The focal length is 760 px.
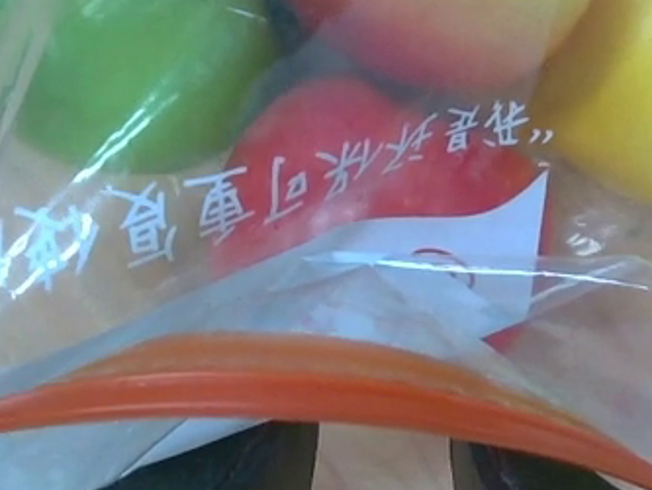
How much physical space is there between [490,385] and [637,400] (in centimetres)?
11.4

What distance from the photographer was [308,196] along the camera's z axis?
0.514ft

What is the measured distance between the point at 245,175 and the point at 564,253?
0.100 meters

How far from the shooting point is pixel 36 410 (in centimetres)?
11.0

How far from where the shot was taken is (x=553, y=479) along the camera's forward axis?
85 mm

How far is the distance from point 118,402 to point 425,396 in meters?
0.042

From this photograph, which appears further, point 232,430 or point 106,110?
point 106,110

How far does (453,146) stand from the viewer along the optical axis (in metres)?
0.156

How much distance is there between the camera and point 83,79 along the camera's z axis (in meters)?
0.169

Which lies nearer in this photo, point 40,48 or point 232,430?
point 232,430

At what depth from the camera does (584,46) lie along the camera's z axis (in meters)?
0.161

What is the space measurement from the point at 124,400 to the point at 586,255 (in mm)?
147

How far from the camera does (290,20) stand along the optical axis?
0.159 meters

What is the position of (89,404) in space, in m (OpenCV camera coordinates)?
(-0.032, 0.022, 0.107)

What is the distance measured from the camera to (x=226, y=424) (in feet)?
0.353

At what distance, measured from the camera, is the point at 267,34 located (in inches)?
6.36

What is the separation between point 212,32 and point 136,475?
100 millimetres

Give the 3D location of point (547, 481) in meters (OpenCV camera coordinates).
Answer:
(0.025, 0.027, 0.084)

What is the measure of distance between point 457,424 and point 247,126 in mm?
83

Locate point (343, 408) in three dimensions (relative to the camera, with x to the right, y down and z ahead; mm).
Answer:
(3, 23, 105)
